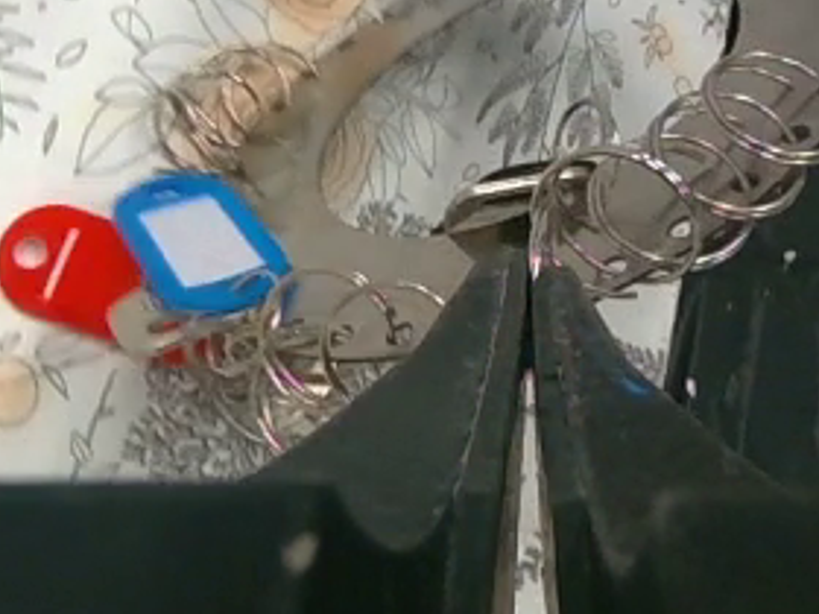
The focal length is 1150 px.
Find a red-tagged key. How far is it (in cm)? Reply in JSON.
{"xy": [65, 264], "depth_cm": 22.2}
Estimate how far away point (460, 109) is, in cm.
28.2
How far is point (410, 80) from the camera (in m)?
0.278
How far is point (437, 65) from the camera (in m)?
0.283
